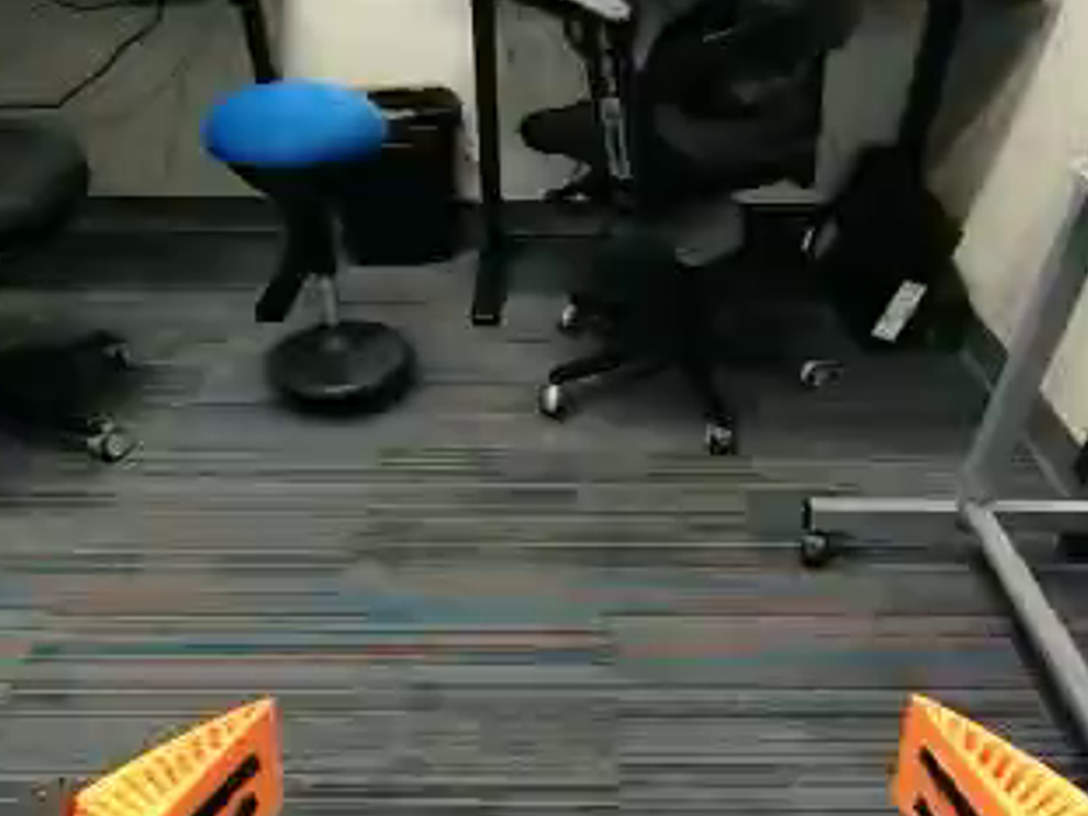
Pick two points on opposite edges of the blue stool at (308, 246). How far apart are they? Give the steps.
True size ~ 59.7 cm
Endpoints: (289, 84), (328, 407)
Size in pixels = sqrt((328 - 289)**2 + (407 - 84)**2) = 325 px
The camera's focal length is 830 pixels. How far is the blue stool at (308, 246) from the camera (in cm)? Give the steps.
Distance = focal length * true size / size in pixels = 830 * 59.7 / 325 = 152.5 cm
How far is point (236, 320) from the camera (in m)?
2.124
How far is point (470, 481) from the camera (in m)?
1.636
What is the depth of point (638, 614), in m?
1.377
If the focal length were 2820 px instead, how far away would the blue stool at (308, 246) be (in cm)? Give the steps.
Distance = focal length * true size / size in pixels = 2820 * 59.7 / 325 = 518.0 cm
